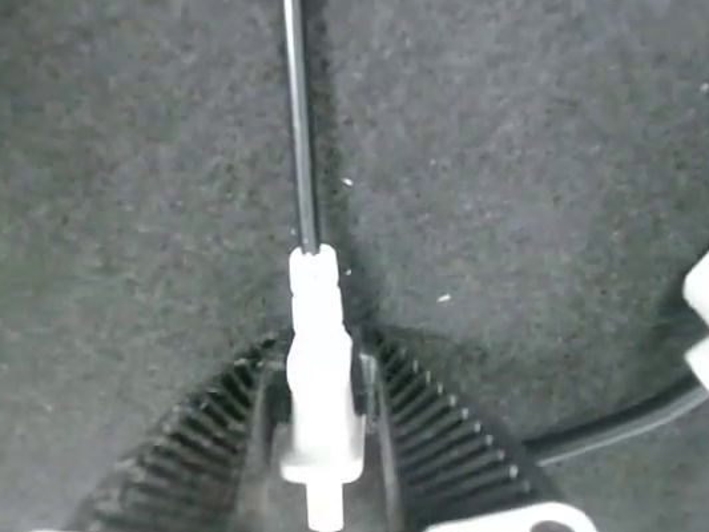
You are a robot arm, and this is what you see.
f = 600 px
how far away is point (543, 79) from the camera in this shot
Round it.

Roughly 10 centimeters

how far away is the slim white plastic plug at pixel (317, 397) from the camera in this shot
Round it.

Roughly 11 centimeters

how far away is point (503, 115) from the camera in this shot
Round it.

Roughly 10 centimeters

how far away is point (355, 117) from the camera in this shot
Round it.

Roughly 10 centimeters

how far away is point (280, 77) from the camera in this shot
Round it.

Roughly 10 centimeters

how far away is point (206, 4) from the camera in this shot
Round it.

Roughly 9 centimeters

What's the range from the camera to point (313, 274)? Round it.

Roughly 10 centimeters

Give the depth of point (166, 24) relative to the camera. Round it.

Roughly 9 centimeters

